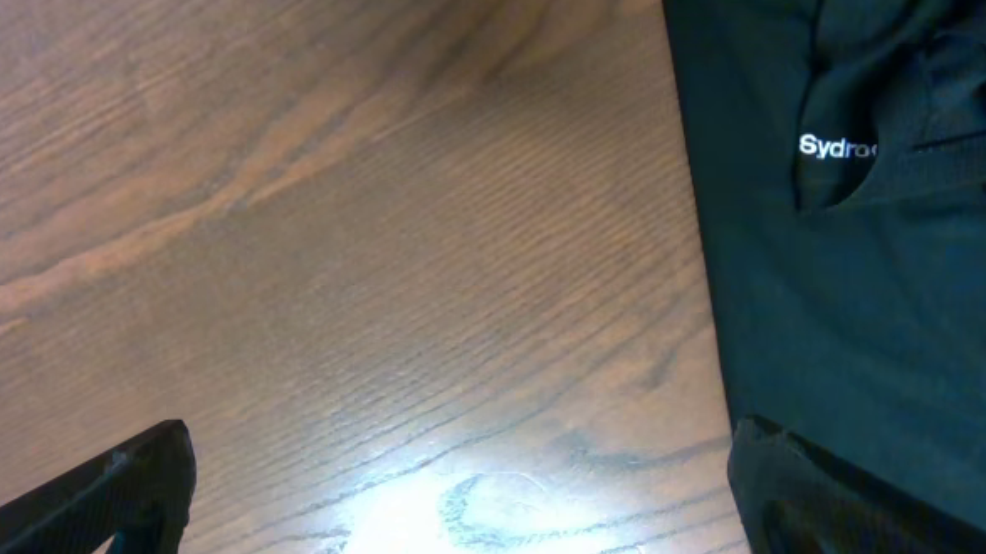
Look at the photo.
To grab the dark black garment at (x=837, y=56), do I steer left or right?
right
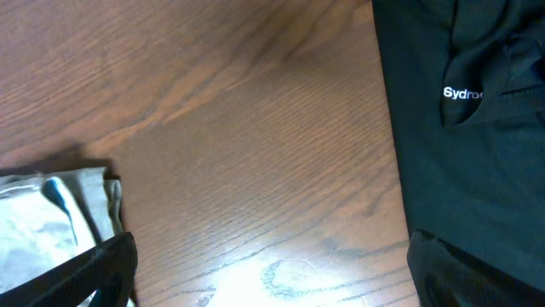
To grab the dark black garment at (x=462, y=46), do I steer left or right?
right
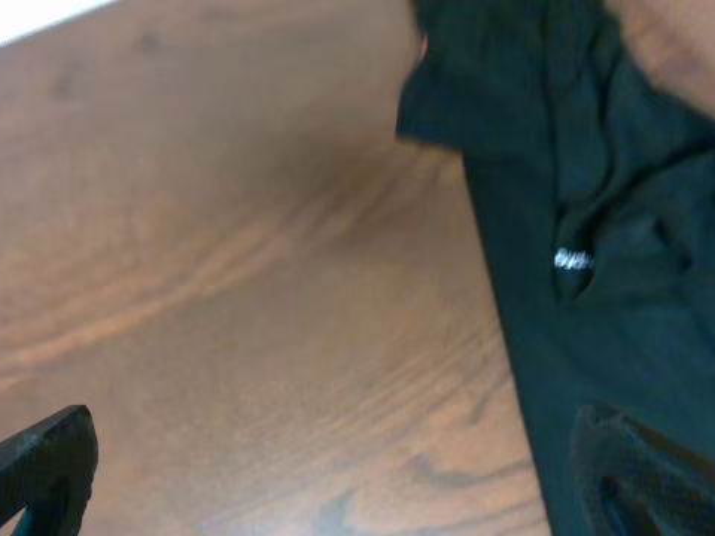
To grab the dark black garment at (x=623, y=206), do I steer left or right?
right
